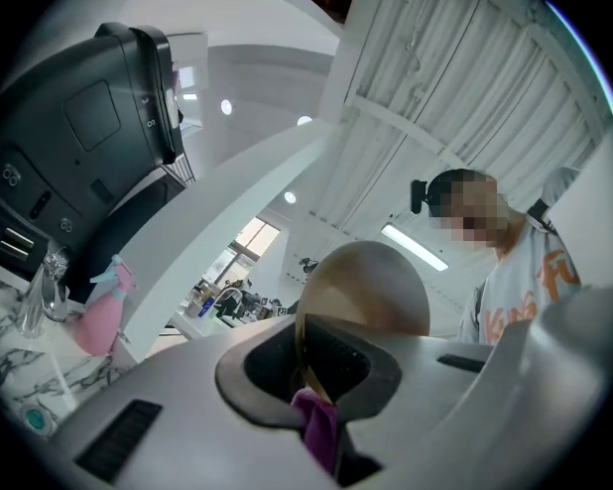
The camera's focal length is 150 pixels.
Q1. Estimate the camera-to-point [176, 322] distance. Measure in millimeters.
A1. Roughly 600 mm from the viewpoint.

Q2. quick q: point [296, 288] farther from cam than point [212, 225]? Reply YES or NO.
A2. YES

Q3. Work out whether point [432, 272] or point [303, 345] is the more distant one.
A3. The more distant is point [432, 272].

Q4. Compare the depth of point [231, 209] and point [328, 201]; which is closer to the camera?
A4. Point [231, 209], by the look of it.

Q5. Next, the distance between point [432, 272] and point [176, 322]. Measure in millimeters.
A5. That's roughly 3445 mm.

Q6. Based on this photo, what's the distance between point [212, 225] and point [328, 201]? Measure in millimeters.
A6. Roughly 2063 mm.

